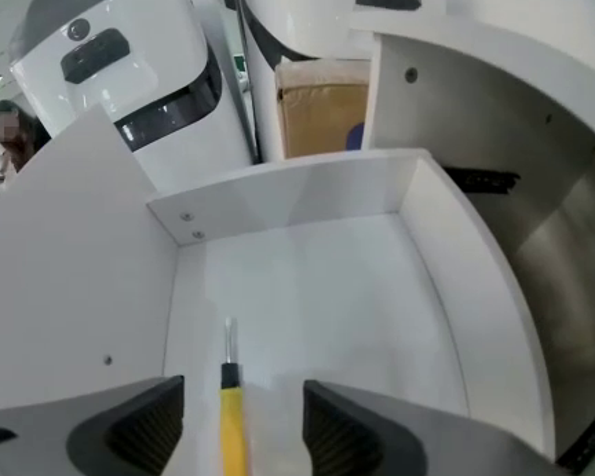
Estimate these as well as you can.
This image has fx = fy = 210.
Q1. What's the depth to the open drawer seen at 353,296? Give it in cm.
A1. It's 19.6 cm away.

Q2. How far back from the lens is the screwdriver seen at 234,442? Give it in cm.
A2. About 10.7 cm from the camera.

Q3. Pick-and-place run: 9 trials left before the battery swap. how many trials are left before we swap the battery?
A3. There are 9 trials left before the battery swap.

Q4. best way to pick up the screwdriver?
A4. Grip the handle, keep the tip clear.

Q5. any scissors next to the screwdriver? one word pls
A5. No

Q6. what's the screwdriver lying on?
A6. It's lying on the flat white bottom of an open drawer.

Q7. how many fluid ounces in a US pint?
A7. 16 US fluid ounces

